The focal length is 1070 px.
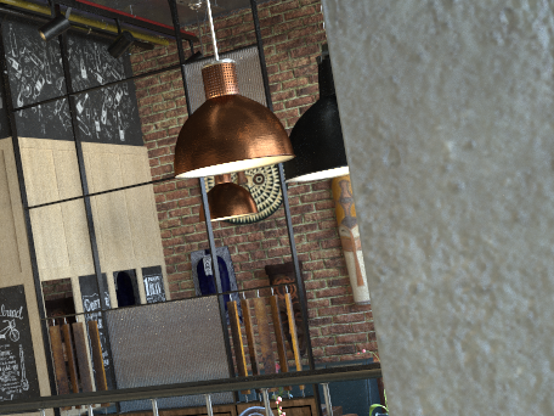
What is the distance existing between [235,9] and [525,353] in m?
6.80

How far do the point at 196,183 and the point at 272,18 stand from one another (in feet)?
4.12

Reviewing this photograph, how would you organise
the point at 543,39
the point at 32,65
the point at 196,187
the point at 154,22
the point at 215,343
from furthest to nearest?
the point at 196,187 > the point at 154,22 > the point at 32,65 > the point at 215,343 > the point at 543,39

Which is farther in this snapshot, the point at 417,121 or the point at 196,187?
the point at 196,187

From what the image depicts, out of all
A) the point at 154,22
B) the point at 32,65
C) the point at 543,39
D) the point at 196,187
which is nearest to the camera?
the point at 543,39

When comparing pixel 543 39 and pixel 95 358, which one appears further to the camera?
pixel 95 358

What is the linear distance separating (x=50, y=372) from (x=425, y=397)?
17.7 ft

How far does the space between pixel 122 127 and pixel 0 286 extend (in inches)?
70.7

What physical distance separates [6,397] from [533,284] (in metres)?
5.68

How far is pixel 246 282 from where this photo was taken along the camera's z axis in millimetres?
7635

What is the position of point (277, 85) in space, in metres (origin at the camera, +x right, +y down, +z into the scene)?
(-0.01, -0.84, 7.54)

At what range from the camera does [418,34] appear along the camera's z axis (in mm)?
1034

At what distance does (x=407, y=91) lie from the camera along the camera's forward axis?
1038 millimetres

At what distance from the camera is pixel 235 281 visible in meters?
7.62

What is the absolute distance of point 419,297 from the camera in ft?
3.40

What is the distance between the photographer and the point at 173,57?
25.6 ft

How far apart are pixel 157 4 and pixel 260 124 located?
4101mm

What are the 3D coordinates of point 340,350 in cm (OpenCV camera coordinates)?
(42, 97, 741)

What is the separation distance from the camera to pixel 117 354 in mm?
6025

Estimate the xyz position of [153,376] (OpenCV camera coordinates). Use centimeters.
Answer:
(-68, 94, 595)

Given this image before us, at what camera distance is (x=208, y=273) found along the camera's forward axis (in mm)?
7616

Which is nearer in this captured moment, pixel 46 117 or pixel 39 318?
pixel 39 318

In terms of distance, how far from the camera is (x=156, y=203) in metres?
7.88
